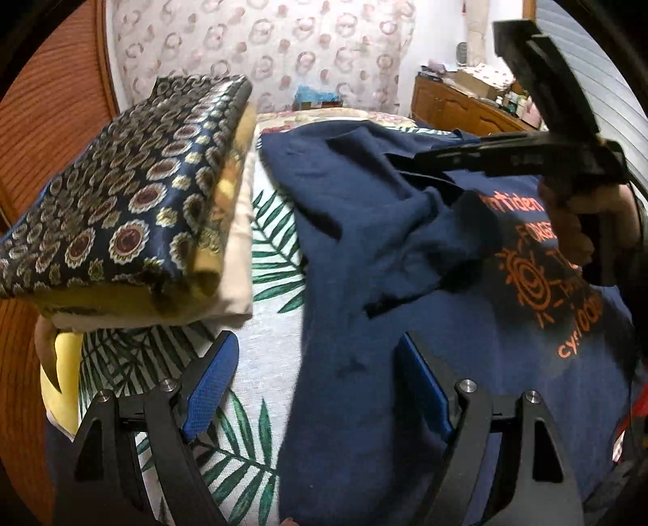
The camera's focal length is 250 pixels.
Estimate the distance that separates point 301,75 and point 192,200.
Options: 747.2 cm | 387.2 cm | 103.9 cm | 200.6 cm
200.6 cm
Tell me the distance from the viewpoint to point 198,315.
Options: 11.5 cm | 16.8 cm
11.5 cm
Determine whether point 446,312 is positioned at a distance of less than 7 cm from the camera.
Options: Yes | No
No
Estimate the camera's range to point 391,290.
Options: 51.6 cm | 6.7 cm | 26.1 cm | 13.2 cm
13.2 cm
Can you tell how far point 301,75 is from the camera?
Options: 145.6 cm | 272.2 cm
145.6 cm
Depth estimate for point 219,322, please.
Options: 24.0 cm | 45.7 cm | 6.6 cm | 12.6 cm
12.6 cm
